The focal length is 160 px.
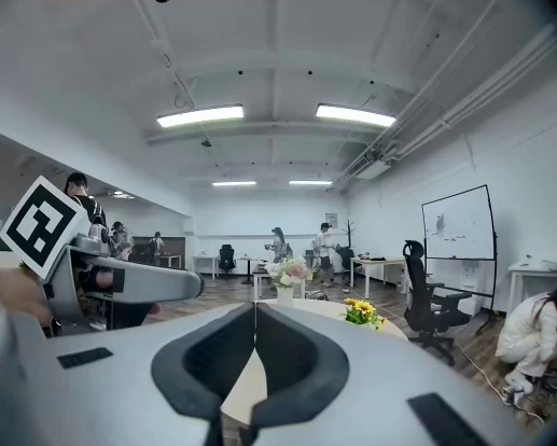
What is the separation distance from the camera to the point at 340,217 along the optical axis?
5618mm

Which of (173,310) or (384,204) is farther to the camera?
(384,204)

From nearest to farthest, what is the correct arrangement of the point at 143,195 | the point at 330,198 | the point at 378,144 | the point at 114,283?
the point at 114,283
the point at 143,195
the point at 378,144
the point at 330,198

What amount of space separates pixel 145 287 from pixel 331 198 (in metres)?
6.00

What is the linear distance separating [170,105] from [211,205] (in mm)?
3421

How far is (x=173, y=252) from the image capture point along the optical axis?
4473 mm

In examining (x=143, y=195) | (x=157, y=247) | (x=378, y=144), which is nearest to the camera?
(x=143, y=195)

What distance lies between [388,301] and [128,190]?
5313 mm

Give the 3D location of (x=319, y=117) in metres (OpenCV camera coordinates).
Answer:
(0.860, -2.097, 2.913)

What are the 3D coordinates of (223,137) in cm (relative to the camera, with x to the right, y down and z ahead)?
(-108.3, -174.6, 293.0)

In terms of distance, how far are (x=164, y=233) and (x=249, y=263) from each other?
2.80 m

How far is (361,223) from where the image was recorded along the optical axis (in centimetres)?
491.3

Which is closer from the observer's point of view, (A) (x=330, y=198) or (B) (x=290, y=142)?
(B) (x=290, y=142)

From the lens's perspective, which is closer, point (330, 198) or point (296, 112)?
point (296, 112)

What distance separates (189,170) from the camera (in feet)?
13.56

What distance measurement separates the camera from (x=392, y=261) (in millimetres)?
2996

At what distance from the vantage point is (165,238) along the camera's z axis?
4403 millimetres

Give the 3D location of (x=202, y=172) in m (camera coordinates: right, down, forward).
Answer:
(-2.181, -1.457, 4.229)

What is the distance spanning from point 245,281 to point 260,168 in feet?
11.08

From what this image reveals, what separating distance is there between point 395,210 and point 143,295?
444.9 cm

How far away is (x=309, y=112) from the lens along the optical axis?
9.074 feet

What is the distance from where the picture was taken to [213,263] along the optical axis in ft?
16.03

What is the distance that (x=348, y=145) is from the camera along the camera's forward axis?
3662 mm
